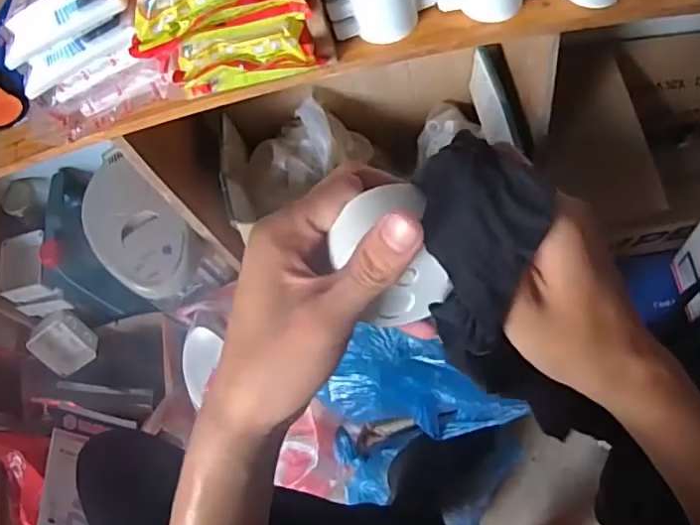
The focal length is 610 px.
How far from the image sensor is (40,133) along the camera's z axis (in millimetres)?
625

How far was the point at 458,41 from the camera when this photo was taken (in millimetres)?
587

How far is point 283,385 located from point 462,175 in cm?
12.1

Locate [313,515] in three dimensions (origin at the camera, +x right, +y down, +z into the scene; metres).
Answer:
(-0.050, 0.306, 0.697)

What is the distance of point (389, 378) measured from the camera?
594 mm

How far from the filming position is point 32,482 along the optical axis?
3.180ft

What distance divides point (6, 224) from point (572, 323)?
1.037 meters

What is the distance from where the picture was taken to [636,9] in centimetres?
54.9

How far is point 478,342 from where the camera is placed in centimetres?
26.4

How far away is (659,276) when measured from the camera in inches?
31.50

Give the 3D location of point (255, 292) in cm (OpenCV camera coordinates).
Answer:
(-4.3, 1.3, 27.3)

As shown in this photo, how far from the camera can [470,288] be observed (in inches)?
9.74

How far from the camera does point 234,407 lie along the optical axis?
276mm

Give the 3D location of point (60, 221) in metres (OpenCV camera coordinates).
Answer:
(-0.509, -0.067, 0.981)
